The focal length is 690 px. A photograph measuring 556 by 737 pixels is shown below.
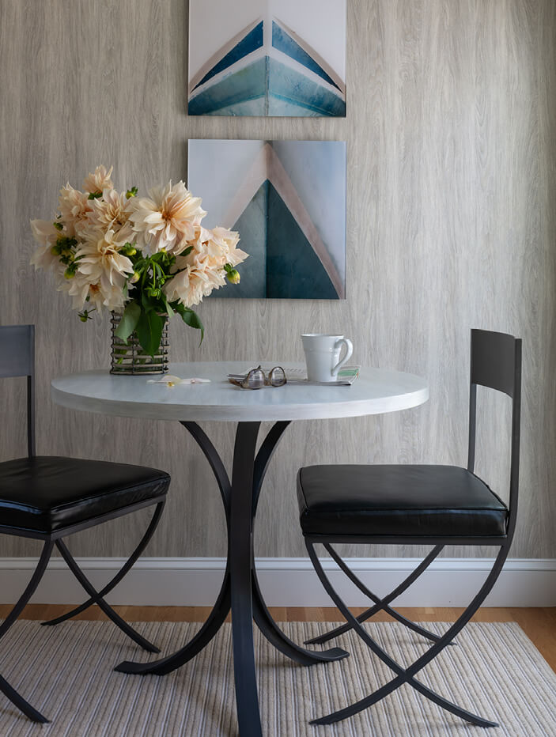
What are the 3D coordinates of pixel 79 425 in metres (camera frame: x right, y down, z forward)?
(-0.78, 0.23, 2.70)

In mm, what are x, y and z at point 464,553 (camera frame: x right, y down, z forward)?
(743, 735, 2729)

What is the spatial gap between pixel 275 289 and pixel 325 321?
0.23 meters

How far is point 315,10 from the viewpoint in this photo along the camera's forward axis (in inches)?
101

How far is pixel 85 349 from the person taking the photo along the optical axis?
2666 mm

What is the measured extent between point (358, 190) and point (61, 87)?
119 centimetres

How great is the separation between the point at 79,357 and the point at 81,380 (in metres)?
0.79

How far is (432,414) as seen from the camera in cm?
270

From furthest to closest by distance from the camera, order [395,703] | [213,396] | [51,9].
1. [51,9]
2. [395,703]
3. [213,396]

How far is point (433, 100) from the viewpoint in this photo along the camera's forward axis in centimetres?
260

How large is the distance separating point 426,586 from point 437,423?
647 mm

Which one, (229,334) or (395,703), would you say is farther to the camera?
(229,334)

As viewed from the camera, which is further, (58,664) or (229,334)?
(229,334)

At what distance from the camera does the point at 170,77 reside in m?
2.60

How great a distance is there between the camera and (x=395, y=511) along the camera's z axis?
1.77 m

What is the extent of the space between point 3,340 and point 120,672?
1143 mm

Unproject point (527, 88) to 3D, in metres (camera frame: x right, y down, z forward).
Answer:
(0.95, -1.06, 2.60)

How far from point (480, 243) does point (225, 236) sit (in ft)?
3.90

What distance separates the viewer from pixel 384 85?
8.53 feet

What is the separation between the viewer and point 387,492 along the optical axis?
187 cm

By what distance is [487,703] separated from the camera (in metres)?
2.03

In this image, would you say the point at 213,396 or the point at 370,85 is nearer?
the point at 213,396

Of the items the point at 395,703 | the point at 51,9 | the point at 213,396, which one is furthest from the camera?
the point at 51,9
